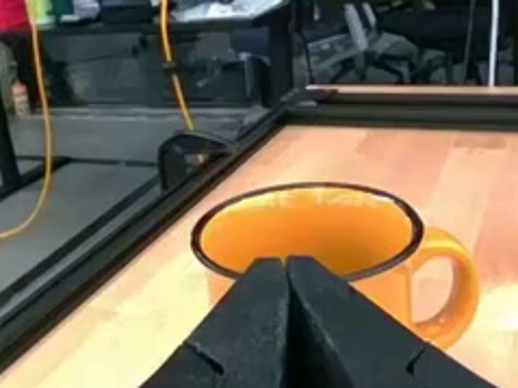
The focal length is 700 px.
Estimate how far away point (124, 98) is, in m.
3.870
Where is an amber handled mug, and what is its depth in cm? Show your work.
Location: (347, 226)
Edge pixels: (196, 226), (476, 281)
Apparent size = sqrt((476 - 196)^2 + (281 - 226)^2) = 285 px
Real size: about 14.7 cm
Distance = focal length * real size / apparent size = 700 * 14.7 / 285 = 36.1 cm
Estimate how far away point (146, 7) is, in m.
2.277
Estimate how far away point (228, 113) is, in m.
3.607
